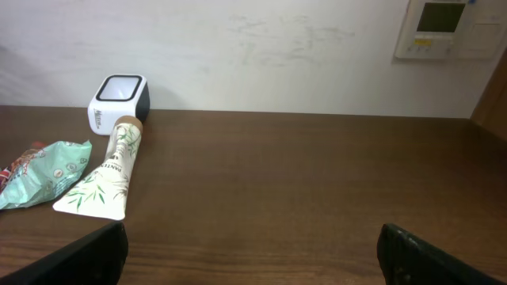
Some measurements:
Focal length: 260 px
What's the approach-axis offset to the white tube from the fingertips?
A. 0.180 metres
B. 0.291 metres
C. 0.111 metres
A
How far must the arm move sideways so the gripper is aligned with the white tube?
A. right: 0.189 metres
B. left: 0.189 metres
B
